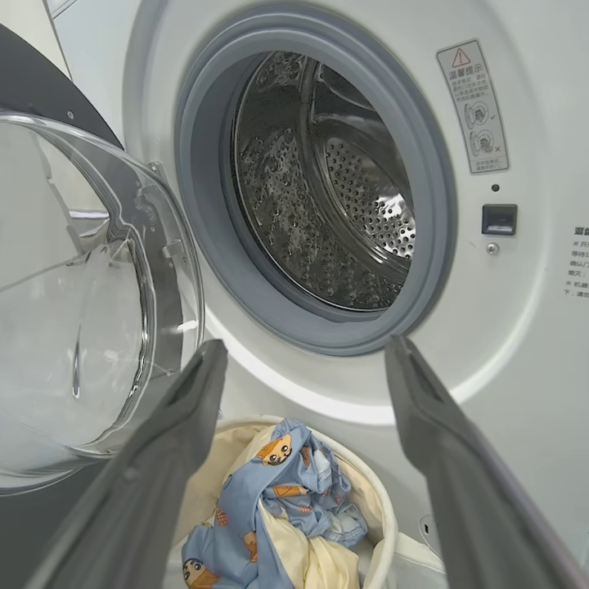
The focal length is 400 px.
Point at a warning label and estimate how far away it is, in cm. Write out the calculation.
Location: (461, 62)
Opposite edges: (457, 45), (494, 170)
Size in the image = √((494 - 457)² + (170 - 45)²) = 130 px
Actual size ≈ 8.4 cm
Distance = focal length · actual size / size in the image = 400 · 8.4 / 130 = 25.8 cm
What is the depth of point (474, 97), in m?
0.263
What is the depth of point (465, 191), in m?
0.294
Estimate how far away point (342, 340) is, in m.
0.458
